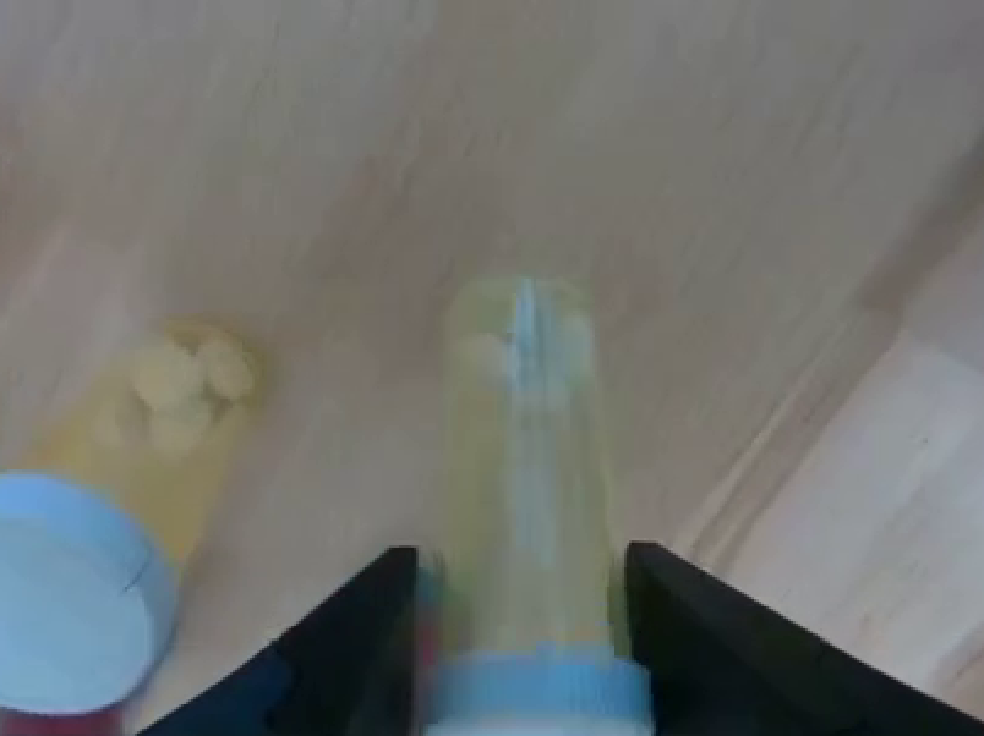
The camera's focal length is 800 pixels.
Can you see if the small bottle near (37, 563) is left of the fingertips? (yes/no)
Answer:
yes
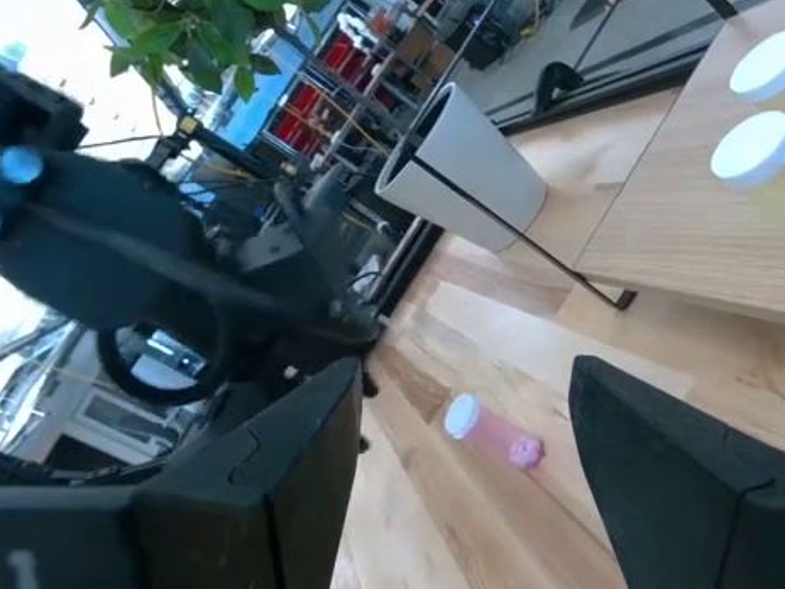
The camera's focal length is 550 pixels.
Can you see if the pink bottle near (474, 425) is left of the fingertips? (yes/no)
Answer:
no
